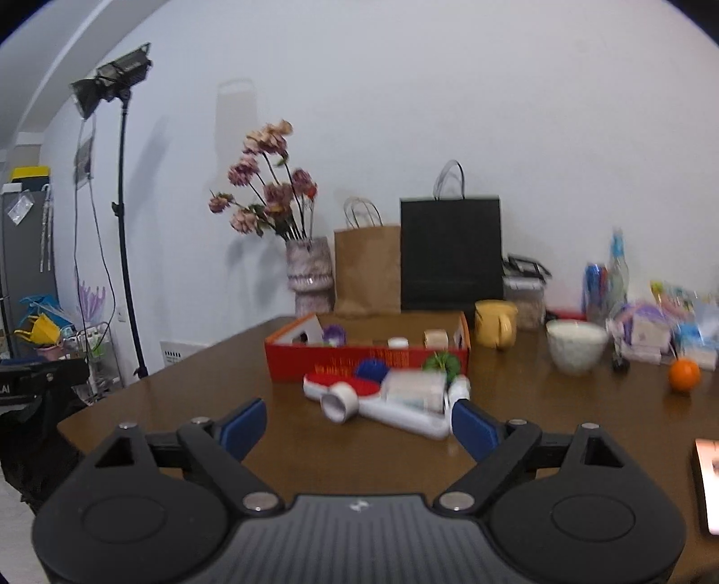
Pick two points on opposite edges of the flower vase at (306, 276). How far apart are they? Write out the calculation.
True size ≈ 12.7 cm
Opposite edges: (288, 279), (332, 274)
Size in pixels = √((332 - 288)² + (279 - 274)²) = 44 px
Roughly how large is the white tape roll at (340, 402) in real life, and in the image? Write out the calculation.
True size ≈ 4.5 cm
Opposite edges: (329, 388), (349, 417)
Size in pixels = √((349 - 329)² + (417 - 388)²) = 35 px
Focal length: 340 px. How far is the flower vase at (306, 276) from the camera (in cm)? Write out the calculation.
Distance = focal length · true size / size in pixels = 340 · 12.7 / 44 = 98.1 cm
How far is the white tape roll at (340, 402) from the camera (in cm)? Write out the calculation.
Distance = focal length · true size / size in pixels = 340 · 4.5 / 35 = 43.7 cm
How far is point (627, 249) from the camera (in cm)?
68.8
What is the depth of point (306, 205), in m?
0.985
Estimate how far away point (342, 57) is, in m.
0.816
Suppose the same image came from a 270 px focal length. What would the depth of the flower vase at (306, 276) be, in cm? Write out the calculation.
Distance = focal length · true size / size in pixels = 270 · 12.7 / 44 = 77.9 cm
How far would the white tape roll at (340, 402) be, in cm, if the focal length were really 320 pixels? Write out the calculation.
Distance = focal length · true size / size in pixels = 320 · 4.5 / 35 = 41.1 cm
